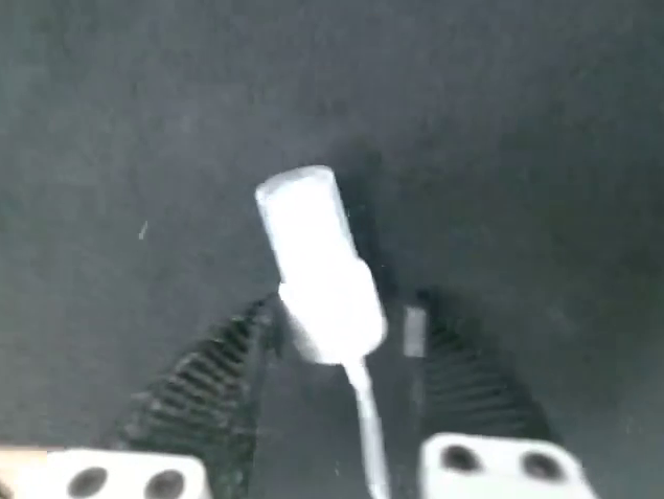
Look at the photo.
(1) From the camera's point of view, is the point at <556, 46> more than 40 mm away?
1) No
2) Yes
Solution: 2)
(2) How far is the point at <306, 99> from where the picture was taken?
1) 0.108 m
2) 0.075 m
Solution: 1)
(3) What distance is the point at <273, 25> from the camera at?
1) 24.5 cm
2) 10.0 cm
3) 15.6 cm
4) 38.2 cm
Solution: 2)
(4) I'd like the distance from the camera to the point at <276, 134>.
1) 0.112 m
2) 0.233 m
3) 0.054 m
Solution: 1)
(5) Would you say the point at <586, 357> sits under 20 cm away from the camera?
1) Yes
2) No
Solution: 1)
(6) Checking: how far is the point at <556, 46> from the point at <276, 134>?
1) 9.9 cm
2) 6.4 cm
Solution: 2)
